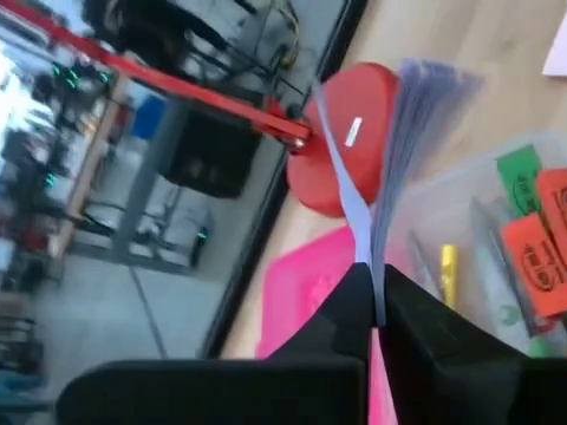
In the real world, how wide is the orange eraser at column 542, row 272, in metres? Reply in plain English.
The orange eraser at column 542, row 272 is approximately 0.021 meters in width.
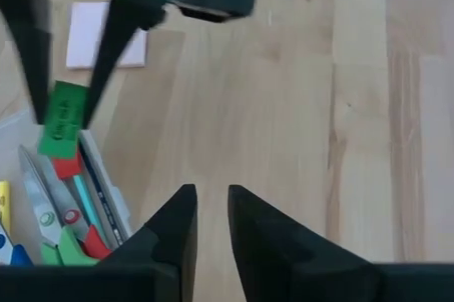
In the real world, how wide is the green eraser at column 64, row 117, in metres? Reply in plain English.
The green eraser at column 64, row 117 is approximately 0.020 meters in width.
